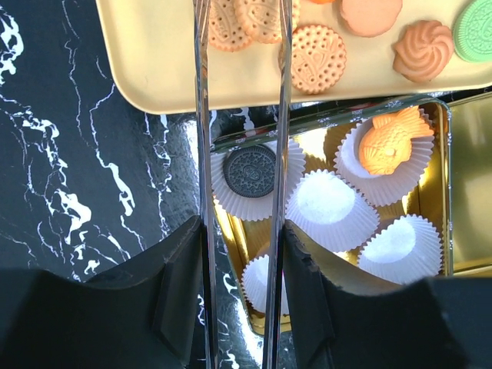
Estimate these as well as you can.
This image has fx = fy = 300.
From the camera's view, the space between the orange swirl and the black cookie seen at (250, 171) lies on which side of the orange swirl, left or right?
left
Would shoving the orange swirl leftward bring it closer to the middle of the picture?
yes
Reading the picture as a north-up map, is the black cookie seen at (250, 171) further north than the orange swirl?
no
If the items were numbered upward starting from the bottom of the picture, which of the orange fish-shaped cookie seen at (390, 140) or the orange swirl gets the larger number?
the orange swirl
If I poke the right side of the black cookie seen at (250, 171), as seen in the image, does it move closer to the orange fish-shaped cookie seen at (390, 140)?
no
